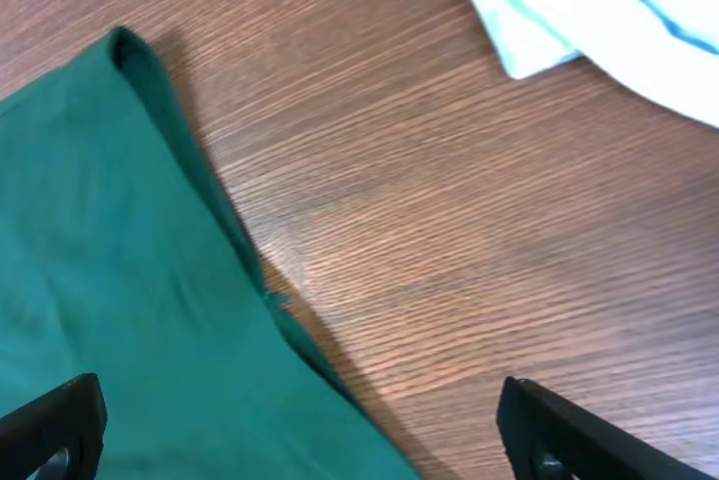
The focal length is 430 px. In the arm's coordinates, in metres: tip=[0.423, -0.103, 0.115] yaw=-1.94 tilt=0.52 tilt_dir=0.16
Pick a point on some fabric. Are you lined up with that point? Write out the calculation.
Fabric: at (663, 44)
Going straight down, the gripper lands at: (382, 312)
Error right in the picture: about 0.111 m
Error up in the picture: about 0.113 m
Picture right, in the arm's axes = (cos(yaw), sin(yaw)) = (cos(-1.94), sin(-1.94)) = (-0.361, -0.933)
Picture up, in the arm's axes = (-sin(yaw), cos(yaw)) = (0.933, -0.361)
Move = error right * picture right + error up * picture up = 0.111 * (-0.361, -0.933) + 0.113 * (0.933, -0.361) = (0.065, -0.144) m
Goal = tip + move = (0.423, -0.103) + (0.065, -0.144) = (0.488, -0.247) m
Length of the move = sqrt(0.065^2 + (-0.144)^2) = 0.158 m
Lined up (within 0.02 m)? 0.158 >= 0.02, so no
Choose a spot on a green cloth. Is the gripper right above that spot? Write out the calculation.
Green cloth: at (73, 260)
Going straight down, the gripper lands at: (382, 312)
Error right in the picture: about -0.196 m
Error up in the picture: about 0.023 m
Picture right, in the arm's axes = (cos(yaw), sin(yaw)) = (cos(-1.94), sin(-1.94)) = (-0.361, -0.933)
Picture up, in the arm's axes = (-sin(yaw), cos(yaw)) = (0.933, -0.361)
Move = error right * picture right + error up * picture up = -0.196 * (-0.361, -0.933) + 0.023 * (0.933, -0.361) = (0.092, 0.175) m
Goal = tip + move = (0.423, -0.103) + (0.092, 0.175) = (0.515, 0.072) m
Length of the move = sqrt(0.092^2 + 0.175^2) = 0.198 m
Lined up (within 0.02 m)? 0.198 >= 0.02, so no
